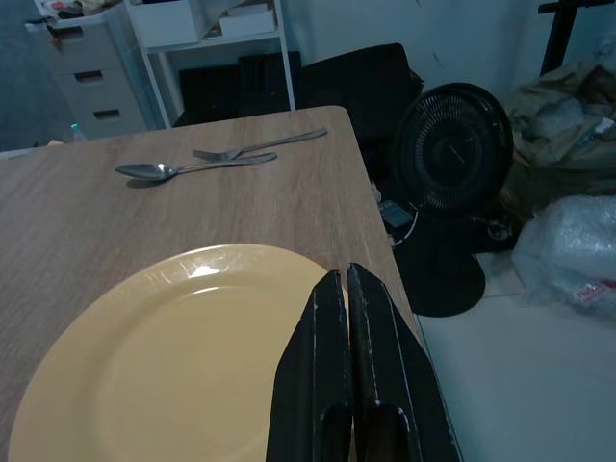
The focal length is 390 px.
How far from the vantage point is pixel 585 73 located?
117.5cm

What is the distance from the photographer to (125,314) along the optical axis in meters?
0.314

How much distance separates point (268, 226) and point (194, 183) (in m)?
0.143

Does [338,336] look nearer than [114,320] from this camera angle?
Yes

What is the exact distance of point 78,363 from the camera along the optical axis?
281 millimetres

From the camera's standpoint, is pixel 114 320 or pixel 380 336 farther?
pixel 114 320

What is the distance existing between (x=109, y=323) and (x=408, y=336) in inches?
11.50

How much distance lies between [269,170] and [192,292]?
0.204 metres

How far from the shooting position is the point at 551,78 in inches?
48.31

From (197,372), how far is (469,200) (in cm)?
86.6

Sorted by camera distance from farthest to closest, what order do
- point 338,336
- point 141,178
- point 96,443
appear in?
point 141,178, point 96,443, point 338,336

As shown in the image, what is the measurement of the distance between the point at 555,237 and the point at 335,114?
2.518 feet

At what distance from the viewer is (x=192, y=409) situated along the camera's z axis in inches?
9.87

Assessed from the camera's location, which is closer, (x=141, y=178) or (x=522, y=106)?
(x=141, y=178)

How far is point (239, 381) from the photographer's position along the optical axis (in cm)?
26.0

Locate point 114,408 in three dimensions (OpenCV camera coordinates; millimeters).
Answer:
(-129, 116, 257)

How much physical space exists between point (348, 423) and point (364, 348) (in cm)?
1.3

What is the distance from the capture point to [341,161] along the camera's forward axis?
0.476 m

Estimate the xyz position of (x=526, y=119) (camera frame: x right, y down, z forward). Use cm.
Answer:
(60.4, -31.0, 111.4)

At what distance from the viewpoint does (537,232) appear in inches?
42.90

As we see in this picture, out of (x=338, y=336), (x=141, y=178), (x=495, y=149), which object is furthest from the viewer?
(x=495, y=149)

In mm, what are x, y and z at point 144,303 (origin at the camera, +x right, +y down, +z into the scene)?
(-136, 60, 321)

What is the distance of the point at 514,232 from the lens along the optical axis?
126.1cm
